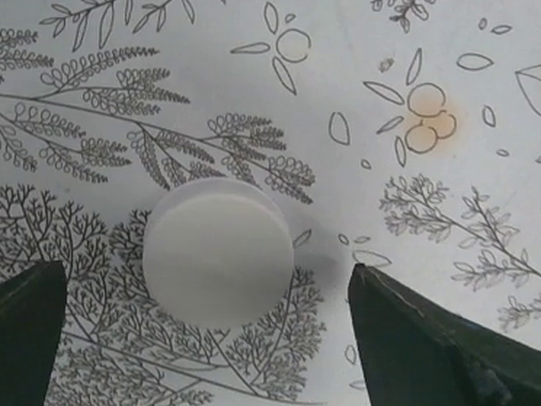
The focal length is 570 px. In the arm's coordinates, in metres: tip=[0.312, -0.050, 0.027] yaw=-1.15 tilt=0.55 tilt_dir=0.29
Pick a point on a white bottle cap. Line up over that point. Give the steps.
White bottle cap: pixel (218, 256)
Going straight down, the gripper lands at: (207, 278)
Offset right in the image ≈ 0.003 m
Offset up in the image ≈ 0.006 m
Image right, in the arm's axes = (cos(yaw), sin(yaw)) = (cos(-1.15), sin(-1.15)) = (0.408, -0.913)
Image up, in the arm's axes = (-sin(yaw), cos(yaw)) = (0.913, 0.408)
Move = offset right × image right + offset up × image up = 0.003 × (0.408, -0.913) + 0.006 × (0.913, 0.408) = (0.007, 0.000) m
Target = tip + move = (0.312, -0.050) + (0.007, 0.000) = (0.319, -0.050) m
Distance to move = √(0.007² + 0.000²) = 0.007 m
Lined up before the move (within 0.02 m)? 0.007 < 0.02, so yes
